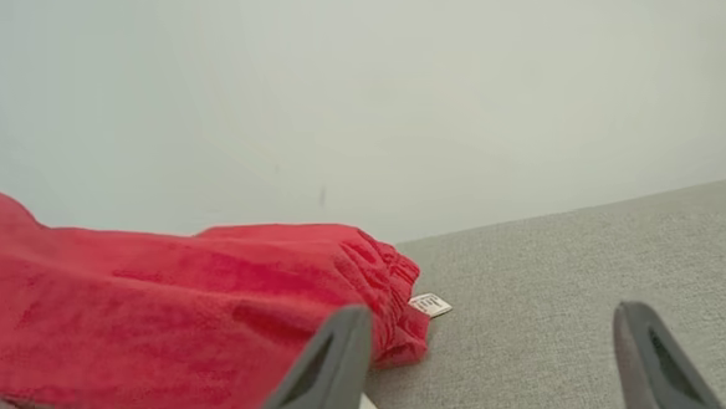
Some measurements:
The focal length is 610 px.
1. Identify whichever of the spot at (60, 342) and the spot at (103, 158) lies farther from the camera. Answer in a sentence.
Between the spot at (60, 342) and the spot at (103, 158), the more distant from the lens is the spot at (103, 158).
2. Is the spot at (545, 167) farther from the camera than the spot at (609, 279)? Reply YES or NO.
YES
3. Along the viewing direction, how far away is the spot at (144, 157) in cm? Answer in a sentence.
From the viewpoint of this photo, the spot at (144, 157) is 65.7 cm away.
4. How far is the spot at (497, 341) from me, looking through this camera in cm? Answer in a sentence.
The spot at (497, 341) lies at roughly 29.3 cm from the camera.
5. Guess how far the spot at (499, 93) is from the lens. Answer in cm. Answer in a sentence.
The distance between the lens and the spot at (499, 93) is 58.0 cm.
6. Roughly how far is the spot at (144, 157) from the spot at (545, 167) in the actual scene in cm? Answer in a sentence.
The spot at (144, 157) and the spot at (545, 167) are 38.4 cm apart.
